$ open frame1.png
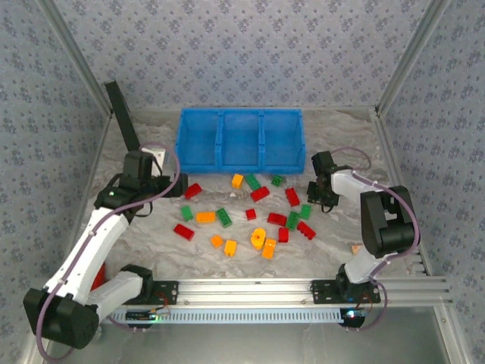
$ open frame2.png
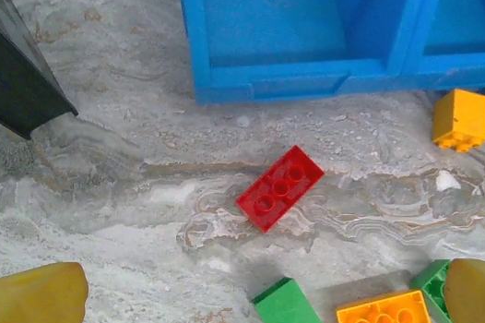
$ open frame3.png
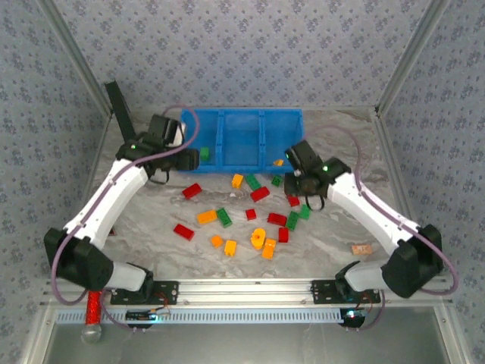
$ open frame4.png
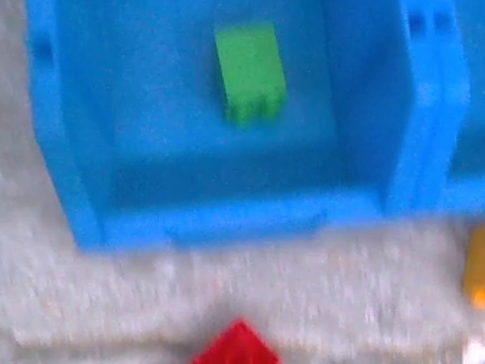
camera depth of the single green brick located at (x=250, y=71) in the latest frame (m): 0.291
